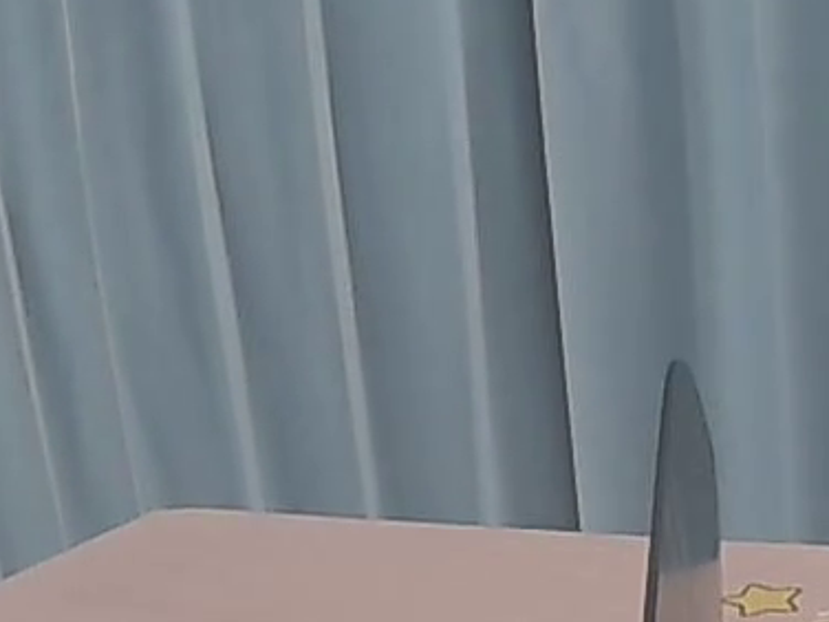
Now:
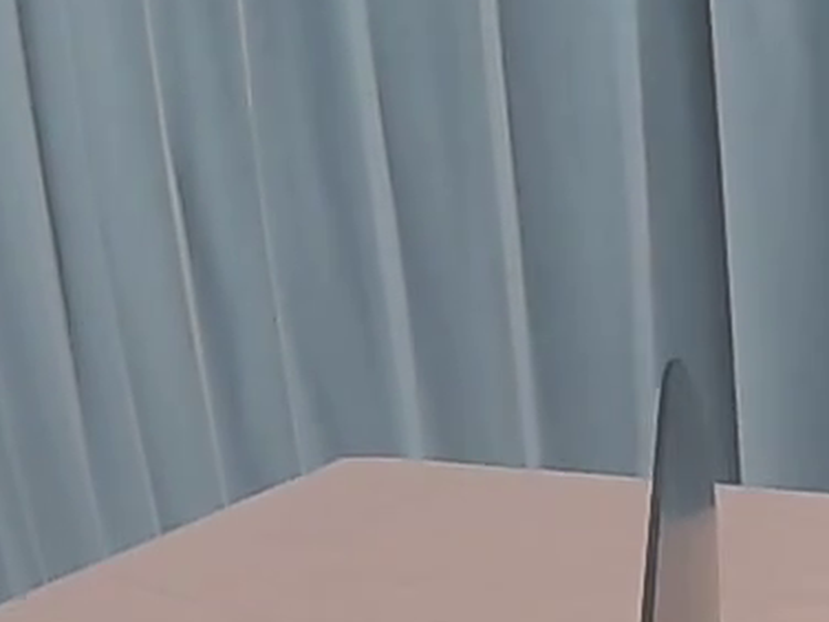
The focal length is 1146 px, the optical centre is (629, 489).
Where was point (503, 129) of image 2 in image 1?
[332, 164]
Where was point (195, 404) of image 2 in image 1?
[32, 451]
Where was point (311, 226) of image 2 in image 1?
[144, 266]
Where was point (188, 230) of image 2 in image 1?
[21, 272]
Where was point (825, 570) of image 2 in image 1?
[625, 620]
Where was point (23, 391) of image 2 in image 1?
out of view
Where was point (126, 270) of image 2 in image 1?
out of view
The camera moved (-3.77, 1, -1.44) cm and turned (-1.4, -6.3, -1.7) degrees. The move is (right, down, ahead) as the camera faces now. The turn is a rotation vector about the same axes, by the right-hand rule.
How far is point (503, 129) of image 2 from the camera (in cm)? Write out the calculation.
Match in image 1: (332, 164)
Lens distortion: too large to triangulate
Estimated depth ≈ 122.2 cm
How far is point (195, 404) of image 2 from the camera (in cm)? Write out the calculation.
Match in image 1: (32, 451)
Lens distortion: too large to triangulate
Estimated depth ≈ 169.0 cm
